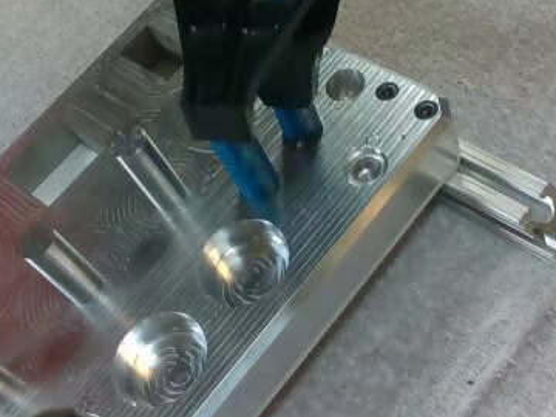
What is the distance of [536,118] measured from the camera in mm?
458

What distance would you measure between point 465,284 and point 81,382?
17.2cm

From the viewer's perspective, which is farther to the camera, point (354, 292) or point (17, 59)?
point (17, 59)

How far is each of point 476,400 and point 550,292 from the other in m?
0.06

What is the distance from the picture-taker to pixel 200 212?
418 millimetres

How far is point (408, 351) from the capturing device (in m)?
0.42

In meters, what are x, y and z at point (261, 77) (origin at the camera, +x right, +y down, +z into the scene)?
(-0.005, -0.041, 0.294)

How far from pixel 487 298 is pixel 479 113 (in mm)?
103

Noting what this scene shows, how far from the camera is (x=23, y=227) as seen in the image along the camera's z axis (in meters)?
0.45

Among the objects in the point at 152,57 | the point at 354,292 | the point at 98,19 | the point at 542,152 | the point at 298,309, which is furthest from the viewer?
the point at 98,19

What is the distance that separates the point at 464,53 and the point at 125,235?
0.666 ft

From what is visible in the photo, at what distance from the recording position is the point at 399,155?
40.1 centimetres

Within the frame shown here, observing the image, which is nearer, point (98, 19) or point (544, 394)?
point (544, 394)

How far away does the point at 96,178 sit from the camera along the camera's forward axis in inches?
17.57

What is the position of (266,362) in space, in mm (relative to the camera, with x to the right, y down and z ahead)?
(-5, 62, 385)

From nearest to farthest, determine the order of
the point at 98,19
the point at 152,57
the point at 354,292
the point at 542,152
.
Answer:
1. the point at 354,292
2. the point at 542,152
3. the point at 152,57
4. the point at 98,19

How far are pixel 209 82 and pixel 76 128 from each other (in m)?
0.20

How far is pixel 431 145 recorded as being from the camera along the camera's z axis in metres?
0.41

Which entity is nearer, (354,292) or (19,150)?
(354,292)

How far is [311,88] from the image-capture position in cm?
36.0

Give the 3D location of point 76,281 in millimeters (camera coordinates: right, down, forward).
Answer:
(-85, 31, 402)

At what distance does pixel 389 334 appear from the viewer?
1.387ft

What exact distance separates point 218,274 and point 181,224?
3.3cm
